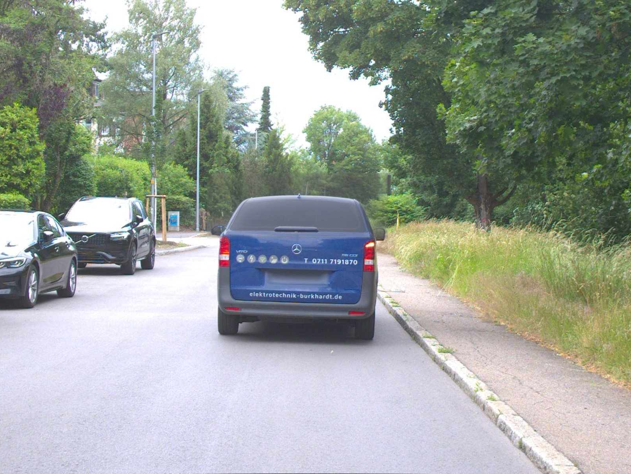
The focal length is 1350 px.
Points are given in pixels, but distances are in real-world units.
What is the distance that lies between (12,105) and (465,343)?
30917mm

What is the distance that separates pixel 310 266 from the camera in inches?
584

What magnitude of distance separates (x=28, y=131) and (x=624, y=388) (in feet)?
110

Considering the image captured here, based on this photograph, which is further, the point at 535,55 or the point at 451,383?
the point at 535,55

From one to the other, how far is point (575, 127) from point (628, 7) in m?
5.58

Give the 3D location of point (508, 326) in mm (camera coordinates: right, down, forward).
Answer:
(2565, 1175, 17964)

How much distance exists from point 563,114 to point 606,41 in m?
1.99

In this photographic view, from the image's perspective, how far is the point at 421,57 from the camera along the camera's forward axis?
50.8 m

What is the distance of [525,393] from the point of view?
1100 centimetres

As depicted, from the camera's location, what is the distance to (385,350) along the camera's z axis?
49.3 ft

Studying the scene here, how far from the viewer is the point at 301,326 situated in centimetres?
1489

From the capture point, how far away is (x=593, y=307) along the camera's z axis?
15.8 meters

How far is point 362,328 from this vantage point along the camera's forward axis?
1575 centimetres

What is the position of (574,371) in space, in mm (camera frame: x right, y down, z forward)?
(2475, 1278, 12962)

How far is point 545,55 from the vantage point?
1472cm

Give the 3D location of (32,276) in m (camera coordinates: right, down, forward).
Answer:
(-4.03, 0.56, 19.17)

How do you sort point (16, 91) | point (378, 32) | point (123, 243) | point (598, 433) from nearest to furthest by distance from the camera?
point (598, 433), point (123, 243), point (16, 91), point (378, 32)

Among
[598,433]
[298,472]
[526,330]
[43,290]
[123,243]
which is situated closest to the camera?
[298,472]

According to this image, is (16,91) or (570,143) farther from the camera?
(16,91)

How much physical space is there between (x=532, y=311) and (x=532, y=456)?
363 inches

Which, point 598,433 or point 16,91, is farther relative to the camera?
point 16,91

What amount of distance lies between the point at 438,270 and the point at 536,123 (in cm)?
1339

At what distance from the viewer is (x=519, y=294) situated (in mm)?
18274
